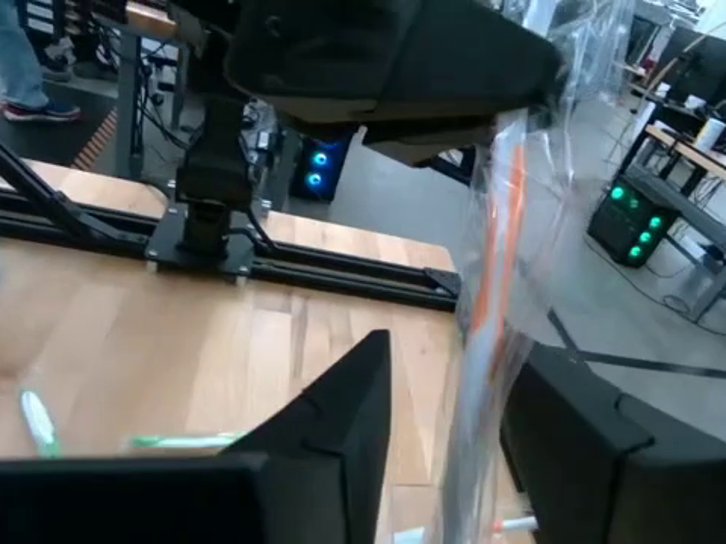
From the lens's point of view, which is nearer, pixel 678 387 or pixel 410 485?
pixel 410 485

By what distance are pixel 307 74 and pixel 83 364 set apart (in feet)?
1.516

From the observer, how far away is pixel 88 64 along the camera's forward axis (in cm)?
315.6

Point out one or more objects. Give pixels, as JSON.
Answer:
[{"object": "orange wrapped toothbrush", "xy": [486, 287]}]

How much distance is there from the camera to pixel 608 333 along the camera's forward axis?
2.532m

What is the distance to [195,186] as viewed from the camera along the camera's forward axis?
57.4 cm

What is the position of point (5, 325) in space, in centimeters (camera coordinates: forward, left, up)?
(50.4, 34.5, -5.2)

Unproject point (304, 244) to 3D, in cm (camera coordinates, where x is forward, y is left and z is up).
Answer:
(76.0, 8.7, 4.3)

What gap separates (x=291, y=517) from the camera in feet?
0.127

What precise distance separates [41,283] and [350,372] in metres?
0.591

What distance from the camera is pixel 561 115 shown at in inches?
3.82

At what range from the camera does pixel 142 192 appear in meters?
0.758

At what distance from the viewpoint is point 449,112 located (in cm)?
11.3

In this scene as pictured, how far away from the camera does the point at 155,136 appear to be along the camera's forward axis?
2.399 meters

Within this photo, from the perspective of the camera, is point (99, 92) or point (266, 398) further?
point (99, 92)

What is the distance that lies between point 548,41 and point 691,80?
432.0 cm

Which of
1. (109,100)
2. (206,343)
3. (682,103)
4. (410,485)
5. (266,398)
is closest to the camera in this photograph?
(410,485)

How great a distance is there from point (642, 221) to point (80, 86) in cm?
363.7
